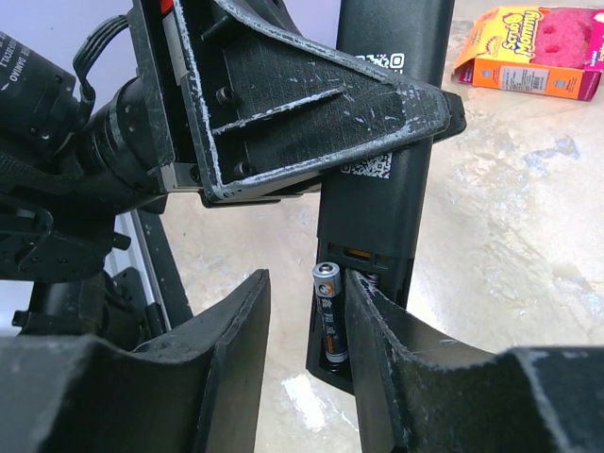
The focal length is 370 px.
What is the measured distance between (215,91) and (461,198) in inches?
13.20

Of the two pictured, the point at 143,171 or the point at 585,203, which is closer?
the point at 143,171

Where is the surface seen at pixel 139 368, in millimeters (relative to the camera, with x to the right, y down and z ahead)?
(-20, 16, 43)

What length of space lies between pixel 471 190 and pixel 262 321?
34.6 centimetres

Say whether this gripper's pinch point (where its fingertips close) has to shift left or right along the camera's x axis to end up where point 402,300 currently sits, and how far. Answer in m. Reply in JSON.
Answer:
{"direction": "right", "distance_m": 0.034}

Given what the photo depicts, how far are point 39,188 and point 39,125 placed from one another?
41 mm

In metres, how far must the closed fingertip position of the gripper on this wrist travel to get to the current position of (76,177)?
0.138

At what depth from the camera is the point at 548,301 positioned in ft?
1.083

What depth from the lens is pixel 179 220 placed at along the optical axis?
1.717ft

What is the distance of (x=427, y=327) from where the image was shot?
8.7 centimetres

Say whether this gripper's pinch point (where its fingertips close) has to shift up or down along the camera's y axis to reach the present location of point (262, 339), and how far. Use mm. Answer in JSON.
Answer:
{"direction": "down", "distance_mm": 20}

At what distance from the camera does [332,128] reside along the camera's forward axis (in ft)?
0.405

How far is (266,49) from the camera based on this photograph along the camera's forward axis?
13.3cm

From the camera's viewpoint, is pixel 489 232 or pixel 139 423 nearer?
pixel 139 423

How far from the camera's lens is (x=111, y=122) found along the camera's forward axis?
171mm

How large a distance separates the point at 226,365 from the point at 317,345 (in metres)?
0.077

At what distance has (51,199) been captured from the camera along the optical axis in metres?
0.206

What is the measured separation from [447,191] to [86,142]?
0.352m

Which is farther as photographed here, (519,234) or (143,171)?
(519,234)

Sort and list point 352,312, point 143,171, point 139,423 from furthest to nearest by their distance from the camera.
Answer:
point 143,171 → point 352,312 → point 139,423

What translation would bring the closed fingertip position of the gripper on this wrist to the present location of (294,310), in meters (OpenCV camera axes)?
(-0.014, 0.066, 0.254)

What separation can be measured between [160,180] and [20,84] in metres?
0.087

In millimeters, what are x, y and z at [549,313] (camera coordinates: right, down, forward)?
(213, 72, 325)

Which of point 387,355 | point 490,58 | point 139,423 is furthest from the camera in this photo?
point 490,58

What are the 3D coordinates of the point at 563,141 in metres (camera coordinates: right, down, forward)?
(0.277, -0.099, 0.399)

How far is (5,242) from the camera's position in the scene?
204mm

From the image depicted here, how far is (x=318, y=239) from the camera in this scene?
14.1 cm
